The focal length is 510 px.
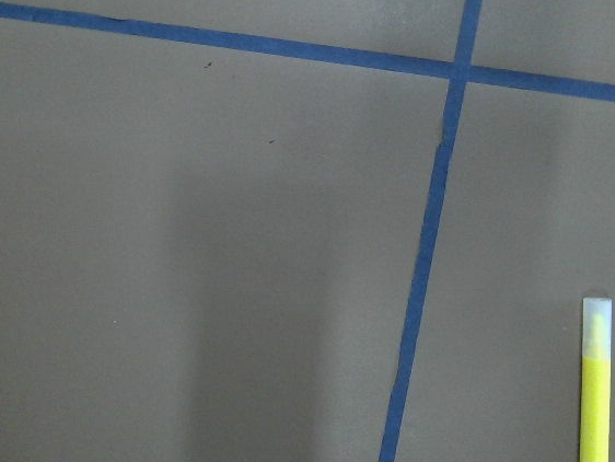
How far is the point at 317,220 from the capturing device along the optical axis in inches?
12.93

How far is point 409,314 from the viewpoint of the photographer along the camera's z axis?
1.060 feet

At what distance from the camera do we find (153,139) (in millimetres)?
341

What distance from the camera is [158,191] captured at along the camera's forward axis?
0.34 meters

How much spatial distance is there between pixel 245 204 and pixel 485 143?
0.514ft

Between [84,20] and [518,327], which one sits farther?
[84,20]

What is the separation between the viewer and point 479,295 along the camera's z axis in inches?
12.47

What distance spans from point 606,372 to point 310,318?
0.613ft

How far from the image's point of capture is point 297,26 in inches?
12.83

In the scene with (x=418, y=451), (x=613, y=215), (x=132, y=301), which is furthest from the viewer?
(x=132, y=301)

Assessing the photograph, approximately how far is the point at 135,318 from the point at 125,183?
0.09m

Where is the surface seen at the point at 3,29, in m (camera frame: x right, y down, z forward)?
(-0.209, -0.139, 0.352)

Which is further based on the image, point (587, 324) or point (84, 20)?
point (84, 20)

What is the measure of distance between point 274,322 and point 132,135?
157mm

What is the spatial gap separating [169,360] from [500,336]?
0.22 meters

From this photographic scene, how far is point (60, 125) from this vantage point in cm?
34.9

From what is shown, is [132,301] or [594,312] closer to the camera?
[594,312]

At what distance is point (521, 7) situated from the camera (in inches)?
12.09

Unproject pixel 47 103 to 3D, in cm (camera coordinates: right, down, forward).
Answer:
(-17.8, -8.7, 35.0)

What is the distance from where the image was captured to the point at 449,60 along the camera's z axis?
1.030 feet

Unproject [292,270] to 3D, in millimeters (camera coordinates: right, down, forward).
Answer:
(-10, 26, 332)

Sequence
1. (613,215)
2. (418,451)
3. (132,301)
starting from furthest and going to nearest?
(132,301), (418,451), (613,215)

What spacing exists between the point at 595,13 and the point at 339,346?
0.26 metres
